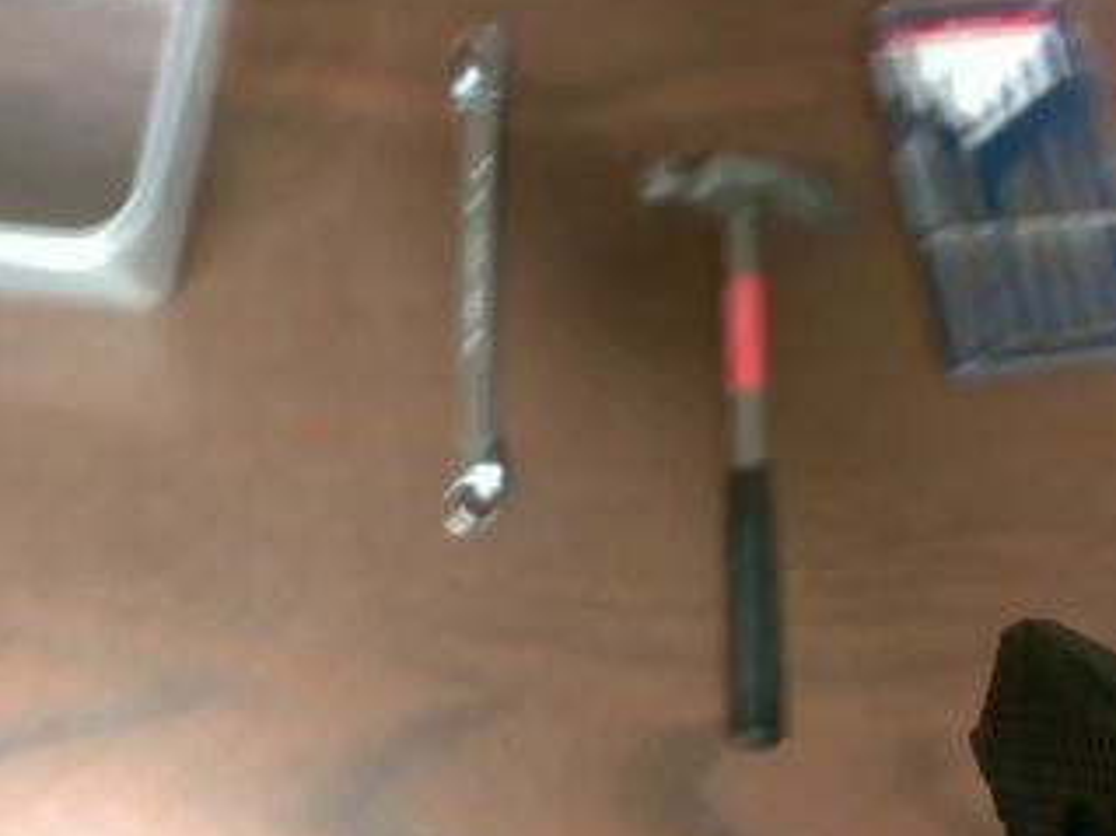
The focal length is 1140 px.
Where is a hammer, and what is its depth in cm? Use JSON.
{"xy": [732, 183], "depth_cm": 37.1}
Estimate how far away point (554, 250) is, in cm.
37.4
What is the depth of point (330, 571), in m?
0.344
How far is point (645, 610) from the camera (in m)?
0.346
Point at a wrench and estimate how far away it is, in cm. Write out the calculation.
Location: (484, 47)
Edge pixels: (479, 29), (479, 529)
Apparent size = 529 - 29 = 500 px
Physical size ≈ 16.9 cm
Depth = focal length * physical size / apparent size = 1140 * 16.9 / 500 = 38.5 cm
